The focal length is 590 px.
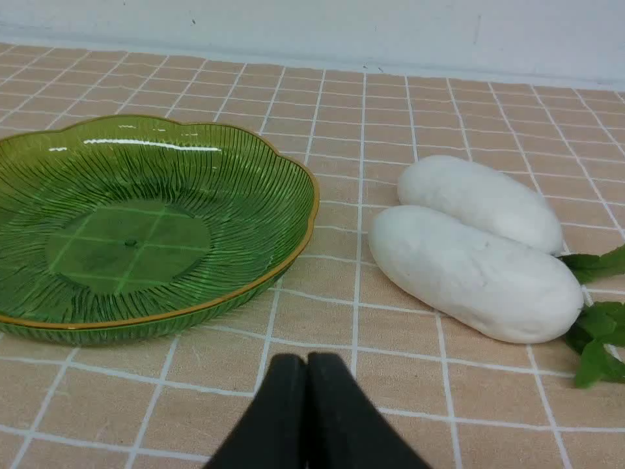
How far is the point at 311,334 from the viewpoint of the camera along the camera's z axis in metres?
0.338

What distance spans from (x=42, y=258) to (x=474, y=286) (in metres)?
0.271

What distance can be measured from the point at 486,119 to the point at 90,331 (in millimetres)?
491

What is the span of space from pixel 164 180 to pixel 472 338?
261 mm

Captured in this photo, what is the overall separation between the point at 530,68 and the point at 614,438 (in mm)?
569

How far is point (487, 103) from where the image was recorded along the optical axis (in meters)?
0.677

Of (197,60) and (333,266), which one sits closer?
(333,266)

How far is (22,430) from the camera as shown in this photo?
0.881ft

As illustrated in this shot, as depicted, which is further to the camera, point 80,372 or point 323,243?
point 323,243

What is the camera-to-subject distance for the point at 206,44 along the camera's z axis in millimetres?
761

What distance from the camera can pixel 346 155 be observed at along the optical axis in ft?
1.776

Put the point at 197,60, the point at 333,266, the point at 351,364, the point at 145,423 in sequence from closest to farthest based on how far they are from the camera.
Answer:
the point at 145,423, the point at 351,364, the point at 333,266, the point at 197,60

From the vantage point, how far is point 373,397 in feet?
0.994

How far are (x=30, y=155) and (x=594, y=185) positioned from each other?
46.6 centimetres

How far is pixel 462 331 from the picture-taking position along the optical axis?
351 mm

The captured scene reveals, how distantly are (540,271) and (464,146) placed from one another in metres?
0.269

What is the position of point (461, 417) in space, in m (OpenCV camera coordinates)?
(0.074, 0.091, 0.296)

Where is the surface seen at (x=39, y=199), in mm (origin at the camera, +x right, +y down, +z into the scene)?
(-202, -26, 431)

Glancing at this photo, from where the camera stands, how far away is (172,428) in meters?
0.278

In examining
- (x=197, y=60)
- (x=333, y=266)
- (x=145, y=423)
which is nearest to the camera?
(x=145, y=423)

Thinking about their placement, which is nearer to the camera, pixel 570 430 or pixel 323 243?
pixel 570 430

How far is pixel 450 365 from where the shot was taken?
326mm

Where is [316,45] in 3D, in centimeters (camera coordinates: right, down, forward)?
(0.4, -23.9, 75.4)
